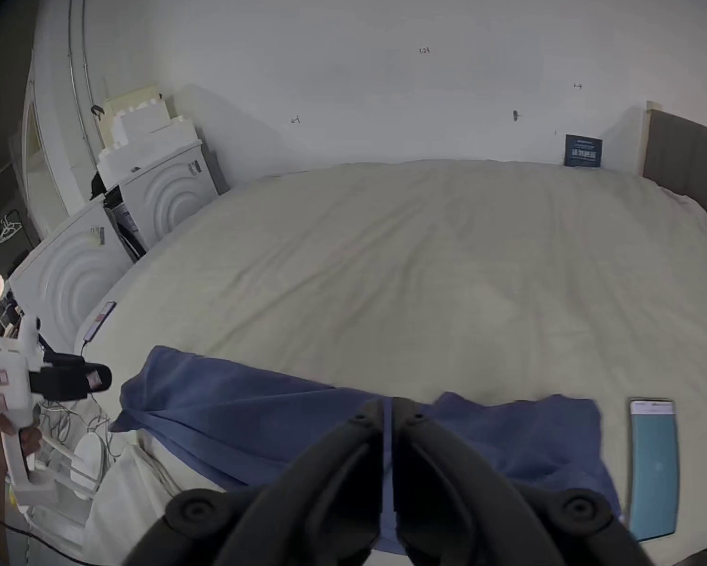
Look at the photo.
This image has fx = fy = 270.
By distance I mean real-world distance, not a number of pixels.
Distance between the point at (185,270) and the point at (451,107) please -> about 43.1 inches
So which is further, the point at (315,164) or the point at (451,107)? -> the point at (315,164)
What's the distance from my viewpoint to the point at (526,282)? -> about 13.3 inches
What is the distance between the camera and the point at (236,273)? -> about 22.0 inches
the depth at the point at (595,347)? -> about 8.9 inches
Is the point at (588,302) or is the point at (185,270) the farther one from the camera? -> the point at (185,270)
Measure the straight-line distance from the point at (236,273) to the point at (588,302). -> about 25.6 inches
